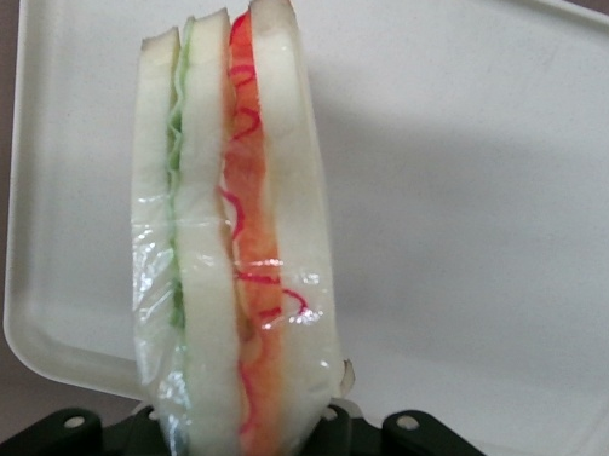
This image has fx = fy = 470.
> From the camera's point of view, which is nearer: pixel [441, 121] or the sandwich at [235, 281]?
The sandwich at [235, 281].
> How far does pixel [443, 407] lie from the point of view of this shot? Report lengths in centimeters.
The depth is 29.8 centimeters.
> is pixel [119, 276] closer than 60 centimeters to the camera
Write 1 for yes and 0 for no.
1
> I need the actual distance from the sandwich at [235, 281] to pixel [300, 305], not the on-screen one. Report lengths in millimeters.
Looks like 16 millimeters.
